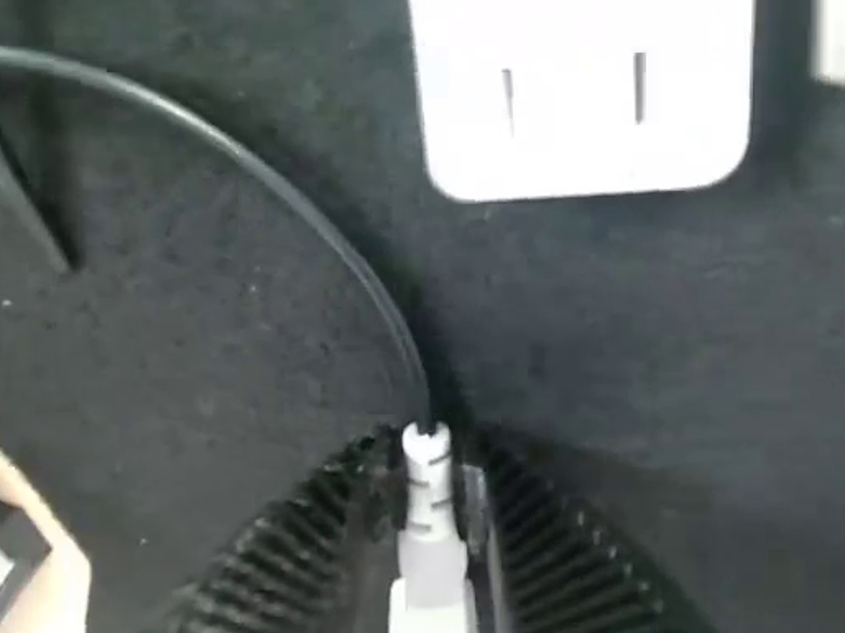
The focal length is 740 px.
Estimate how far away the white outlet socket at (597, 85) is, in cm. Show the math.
Real span ≈ 4.1 cm
Edges: (418, 85), (750, 85)
Span in the image = 750 − 418 = 332 px
Distance from the camera = focal length × real span ÷ span in the image = 740 × 4.1 ÷ 332 = 9.1 cm
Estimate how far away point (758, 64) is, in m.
0.09
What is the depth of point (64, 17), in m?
0.11
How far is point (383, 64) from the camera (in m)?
0.10
